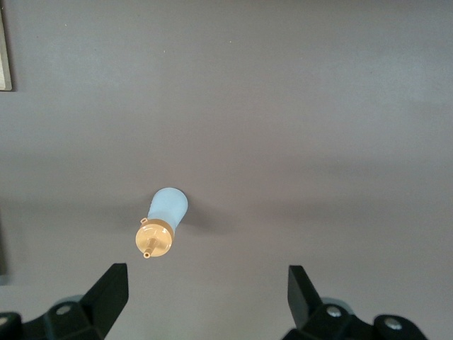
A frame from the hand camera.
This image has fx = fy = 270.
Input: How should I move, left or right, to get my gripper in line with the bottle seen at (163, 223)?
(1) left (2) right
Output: 1
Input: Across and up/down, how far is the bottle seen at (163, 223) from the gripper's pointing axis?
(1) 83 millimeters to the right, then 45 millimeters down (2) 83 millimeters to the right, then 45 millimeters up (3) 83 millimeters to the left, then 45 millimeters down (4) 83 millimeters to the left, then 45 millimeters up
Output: 3
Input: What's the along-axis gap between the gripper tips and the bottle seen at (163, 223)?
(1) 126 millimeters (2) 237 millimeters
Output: 2
